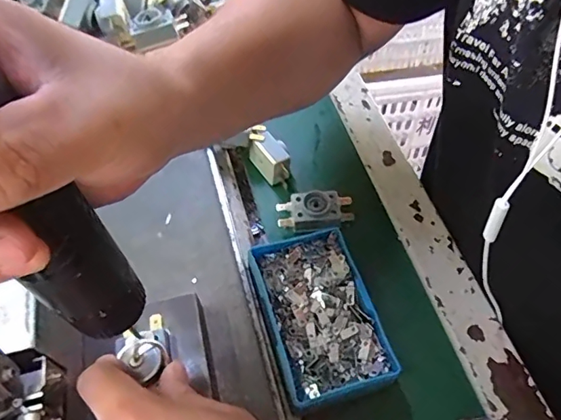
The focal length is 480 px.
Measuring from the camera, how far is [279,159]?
392 mm

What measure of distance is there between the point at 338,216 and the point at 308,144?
0.278 ft

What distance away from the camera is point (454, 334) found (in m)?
0.33

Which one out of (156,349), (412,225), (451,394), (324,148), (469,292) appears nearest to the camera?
(156,349)

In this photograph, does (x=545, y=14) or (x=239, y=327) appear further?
(x=239, y=327)

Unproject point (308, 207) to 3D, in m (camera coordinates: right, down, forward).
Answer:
(0.023, -0.002, 0.375)

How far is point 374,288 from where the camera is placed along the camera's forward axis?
0.36 meters

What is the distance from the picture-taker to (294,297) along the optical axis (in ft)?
1.11

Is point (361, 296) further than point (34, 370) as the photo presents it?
Yes

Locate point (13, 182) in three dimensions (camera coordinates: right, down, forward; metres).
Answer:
(-0.063, -0.006, 0.118)

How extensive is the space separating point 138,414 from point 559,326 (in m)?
0.26

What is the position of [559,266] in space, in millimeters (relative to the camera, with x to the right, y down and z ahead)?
(187, 38, 310)

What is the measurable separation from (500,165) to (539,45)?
7.6 cm

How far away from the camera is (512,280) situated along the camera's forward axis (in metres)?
0.34

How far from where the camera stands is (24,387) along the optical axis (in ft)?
0.73

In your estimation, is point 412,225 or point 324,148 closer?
point 412,225

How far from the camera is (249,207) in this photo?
1.358 feet

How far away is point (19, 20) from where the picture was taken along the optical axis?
145 mm

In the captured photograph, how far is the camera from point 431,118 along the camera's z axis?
74.7 centimetres

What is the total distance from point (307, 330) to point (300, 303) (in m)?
0.02

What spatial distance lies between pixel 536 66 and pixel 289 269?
204 mm

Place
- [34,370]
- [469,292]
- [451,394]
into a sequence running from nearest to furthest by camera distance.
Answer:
[34,370]
[451,394]
[469,292]

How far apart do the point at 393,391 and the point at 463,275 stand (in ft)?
0.33
